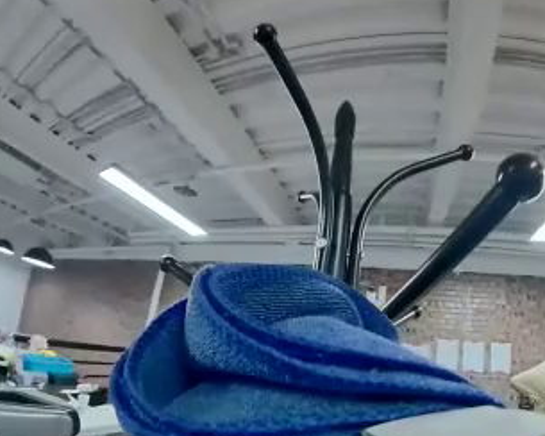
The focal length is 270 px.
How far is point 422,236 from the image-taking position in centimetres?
221.7

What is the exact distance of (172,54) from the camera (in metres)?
1.408

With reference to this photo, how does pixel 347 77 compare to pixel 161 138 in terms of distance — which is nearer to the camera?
pixel 347 77

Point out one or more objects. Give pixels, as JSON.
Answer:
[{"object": "blue cloth", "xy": [274, 367]}, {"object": "pole", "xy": [340, 192]}]

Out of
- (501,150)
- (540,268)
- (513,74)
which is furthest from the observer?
(540,268)

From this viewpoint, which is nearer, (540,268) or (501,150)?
(501,150)

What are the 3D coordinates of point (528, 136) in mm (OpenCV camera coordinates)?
(1688, -657, 1405)

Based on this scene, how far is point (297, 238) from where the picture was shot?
9.394ft

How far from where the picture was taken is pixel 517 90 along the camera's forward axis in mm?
1189

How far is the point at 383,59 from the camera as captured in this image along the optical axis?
1369mm

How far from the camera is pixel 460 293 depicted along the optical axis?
214.3 cm

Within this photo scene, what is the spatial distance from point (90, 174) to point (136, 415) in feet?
10.932

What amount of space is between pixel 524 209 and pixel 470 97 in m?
1.757

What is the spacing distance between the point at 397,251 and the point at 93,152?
10.681ft

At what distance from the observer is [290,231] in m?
2.697

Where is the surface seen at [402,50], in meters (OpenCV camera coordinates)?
(0.655, -0.916, 1.285)

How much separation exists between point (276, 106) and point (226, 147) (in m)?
0.433

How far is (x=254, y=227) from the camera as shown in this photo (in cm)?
283.1
